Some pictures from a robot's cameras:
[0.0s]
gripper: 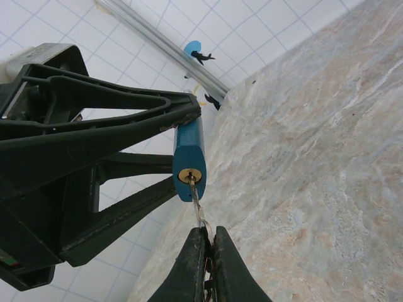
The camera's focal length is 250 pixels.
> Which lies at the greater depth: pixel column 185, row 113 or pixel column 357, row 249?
Pixel column 357, row 249
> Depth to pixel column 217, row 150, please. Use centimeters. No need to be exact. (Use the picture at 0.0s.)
59 cm
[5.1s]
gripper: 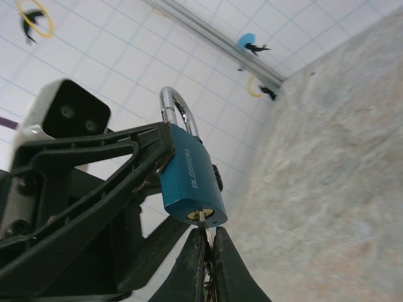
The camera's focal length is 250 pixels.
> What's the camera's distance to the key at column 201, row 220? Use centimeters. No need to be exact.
9 cm
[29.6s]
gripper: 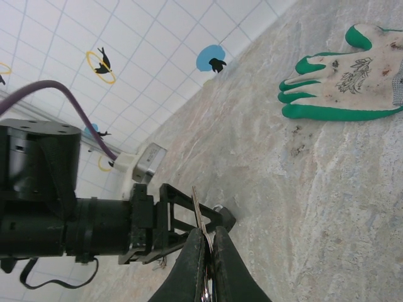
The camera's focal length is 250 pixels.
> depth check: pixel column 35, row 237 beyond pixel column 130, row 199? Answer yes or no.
No
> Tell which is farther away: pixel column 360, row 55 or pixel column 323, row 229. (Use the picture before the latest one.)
Pixel column 360, row 55
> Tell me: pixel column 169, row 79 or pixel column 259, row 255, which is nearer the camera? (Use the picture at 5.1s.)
Pixel column 259, row 255
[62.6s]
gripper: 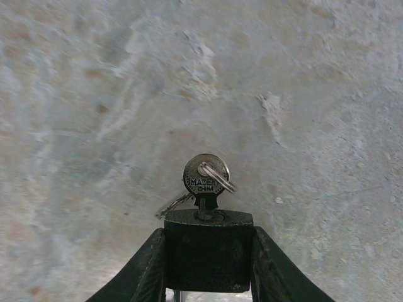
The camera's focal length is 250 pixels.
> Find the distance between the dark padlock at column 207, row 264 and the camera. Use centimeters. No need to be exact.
9 cm
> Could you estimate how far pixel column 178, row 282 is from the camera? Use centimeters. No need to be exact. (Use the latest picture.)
9 cm
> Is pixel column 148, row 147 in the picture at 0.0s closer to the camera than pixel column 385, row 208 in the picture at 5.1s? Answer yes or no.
No
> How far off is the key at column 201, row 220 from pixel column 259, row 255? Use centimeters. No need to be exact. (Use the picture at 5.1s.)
40 cm
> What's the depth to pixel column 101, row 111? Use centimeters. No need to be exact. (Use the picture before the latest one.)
85 cm
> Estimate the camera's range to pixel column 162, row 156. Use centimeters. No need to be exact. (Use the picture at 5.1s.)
9 cm
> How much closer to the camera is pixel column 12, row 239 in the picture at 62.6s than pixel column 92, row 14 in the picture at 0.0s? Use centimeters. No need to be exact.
55 cm
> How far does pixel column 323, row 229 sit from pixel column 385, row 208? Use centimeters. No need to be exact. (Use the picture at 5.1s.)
9 cm
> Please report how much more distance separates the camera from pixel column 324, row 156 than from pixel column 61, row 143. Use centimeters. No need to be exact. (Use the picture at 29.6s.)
7 cm
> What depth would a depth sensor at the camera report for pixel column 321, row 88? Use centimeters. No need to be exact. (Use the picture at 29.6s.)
29 cm
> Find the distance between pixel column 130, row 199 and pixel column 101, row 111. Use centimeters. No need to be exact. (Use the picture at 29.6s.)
68 cm
